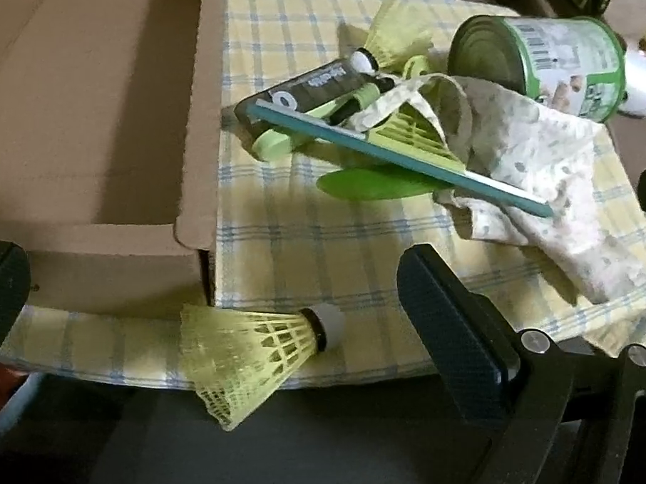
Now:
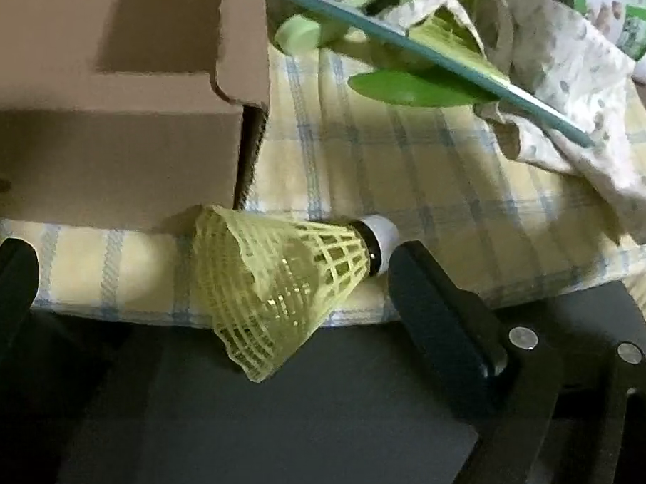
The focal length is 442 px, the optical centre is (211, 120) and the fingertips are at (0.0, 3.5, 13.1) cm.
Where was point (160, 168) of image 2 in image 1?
[145, 283]
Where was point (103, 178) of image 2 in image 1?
[105, 287]
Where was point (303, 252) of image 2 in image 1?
[255, 339]
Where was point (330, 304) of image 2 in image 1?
[279, 376]
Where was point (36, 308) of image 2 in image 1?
[59, 373]
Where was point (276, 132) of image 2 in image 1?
[249, 235]
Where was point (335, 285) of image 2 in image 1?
[283, 361]
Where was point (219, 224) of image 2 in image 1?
[192, 319]
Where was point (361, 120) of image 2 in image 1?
[325, 218]
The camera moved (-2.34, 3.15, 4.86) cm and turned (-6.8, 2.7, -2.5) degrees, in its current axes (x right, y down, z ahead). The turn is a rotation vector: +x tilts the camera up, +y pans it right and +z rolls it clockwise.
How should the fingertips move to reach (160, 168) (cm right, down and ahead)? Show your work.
In image 1: (145, 283)
Lens distortion: too large to triangulate
Estimated depth ≈ 13.6 cm
Right of the camera = (x - centre x) × depth / focal length = (160 - 211) × 13.6 / 442 = -1.6 cm
Down from the camera = (y - centre y) × depth / focal length = (168 - 120) × 13.6 / 442 = 1.5 cm
From the fingertips = (right, down, depth) - fingertips = (-1.6, 1.5, 13.6) - (0.0, 3.5, 13.1) = (-1.6, -2.0, 0.5) cm
Between the fingers? maybe
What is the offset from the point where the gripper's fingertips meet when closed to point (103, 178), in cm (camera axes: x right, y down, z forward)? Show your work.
In image 1: (105, 287)
Lens distortion: too large to triangulate
Estimated depth ≈ 14.3 cm
Right of the camera = (x - centre x) × depth / focal length = (103 - 211) × 14.3 / 442 = -3.5 cm
Down from the camera = (y - centre y) × depth / focal length = (178 - 120) × 14.3 / 442 = 1.9 cm
From the fingertips = (right, down, depth) - fingertips = (-3.5, 1.9, 14.3) - (0.0, 3.5, 13.1) = (-3.5, -1.6, 1.2) cm
Between the fingers? no
